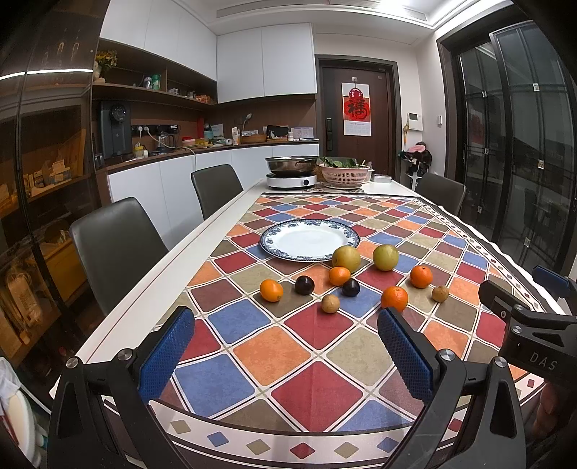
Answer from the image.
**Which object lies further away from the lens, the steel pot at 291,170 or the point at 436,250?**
It's the steel pot at 291,170.

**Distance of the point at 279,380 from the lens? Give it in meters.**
It's roughly 0.201 meters from the lens.

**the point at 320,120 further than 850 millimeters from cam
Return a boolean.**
true

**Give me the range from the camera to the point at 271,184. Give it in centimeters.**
I'd estimate 102.6 centimeters.

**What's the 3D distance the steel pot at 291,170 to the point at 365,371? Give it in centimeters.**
Around 91.6 centimeters, point to point.

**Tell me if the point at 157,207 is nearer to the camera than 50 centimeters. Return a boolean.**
false

